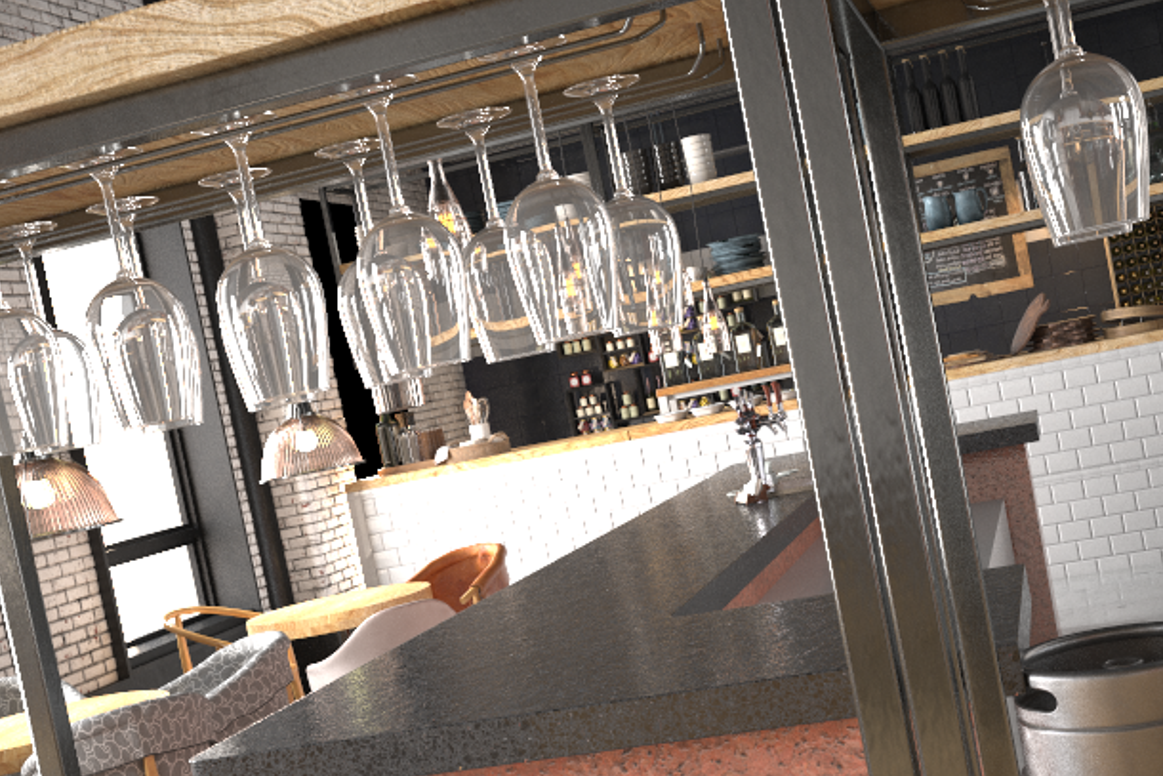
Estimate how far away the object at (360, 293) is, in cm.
189.9
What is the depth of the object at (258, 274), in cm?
194.0
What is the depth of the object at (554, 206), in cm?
154.4
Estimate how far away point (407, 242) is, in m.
1.534
